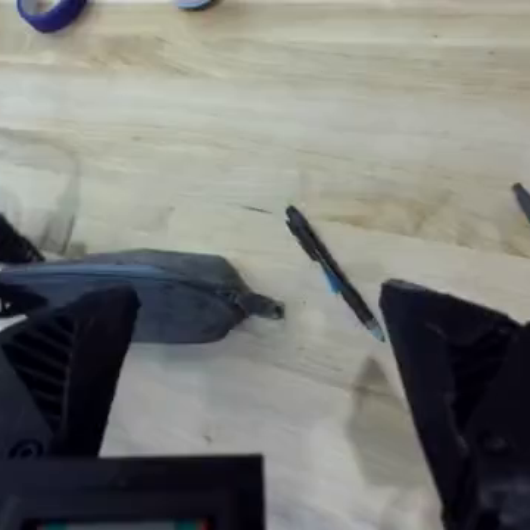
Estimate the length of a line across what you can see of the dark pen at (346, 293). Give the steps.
Real span ≈ 14.3 cm
Opposite edges: (287, 209), (380, 340)
Apparent span = √((380 − 287)² + (340 − 209)²) = 161 px
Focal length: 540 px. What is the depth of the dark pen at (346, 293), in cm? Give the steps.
Distance from the camera = focal length × real span ÷ apparent span = 540 × 14.3 ÷ 161 = 48.0 cm
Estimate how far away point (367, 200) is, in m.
0.476
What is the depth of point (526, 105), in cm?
44.8
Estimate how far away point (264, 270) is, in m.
0.493
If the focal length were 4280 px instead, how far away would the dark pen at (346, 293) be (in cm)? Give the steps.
Distance from the camera = focal length × real span ÷ apparent span = 4280 × 14.3 ÷ 161 = 380.1 cm
